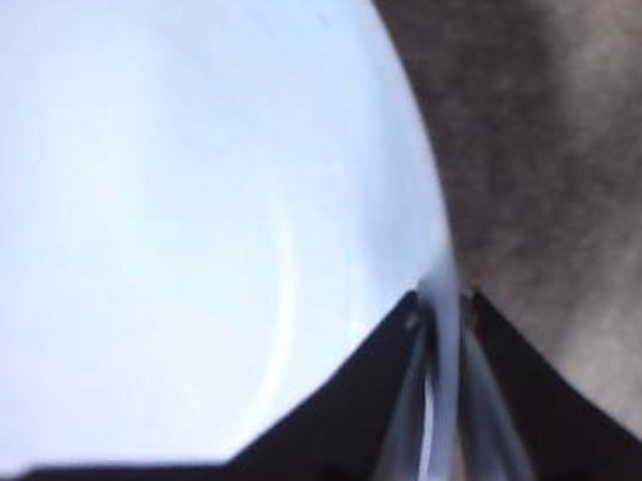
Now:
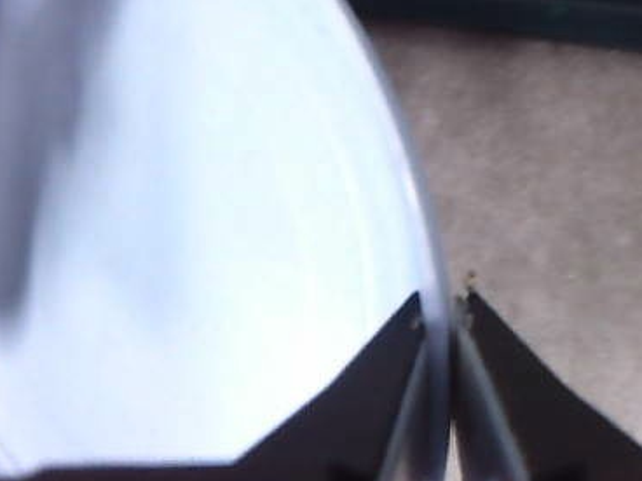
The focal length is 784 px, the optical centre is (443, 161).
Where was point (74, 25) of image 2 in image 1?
out of view
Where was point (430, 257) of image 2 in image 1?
moved
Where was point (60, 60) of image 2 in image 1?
out of view
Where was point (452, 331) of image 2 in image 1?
on the gripper
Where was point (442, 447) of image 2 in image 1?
on the gripper
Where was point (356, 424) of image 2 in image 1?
on the gripper
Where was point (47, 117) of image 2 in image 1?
out of view
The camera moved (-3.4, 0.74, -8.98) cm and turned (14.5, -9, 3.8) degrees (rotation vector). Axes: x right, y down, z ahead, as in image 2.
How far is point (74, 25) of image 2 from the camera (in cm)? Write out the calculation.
Match in image 1: out of view, so can't triangulate
Estimated depth ~ 16.8 cm
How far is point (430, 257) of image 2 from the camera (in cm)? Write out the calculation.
Match in image 1: it moved, so can't triangulate
Estimated depth ~ 11.4 cm
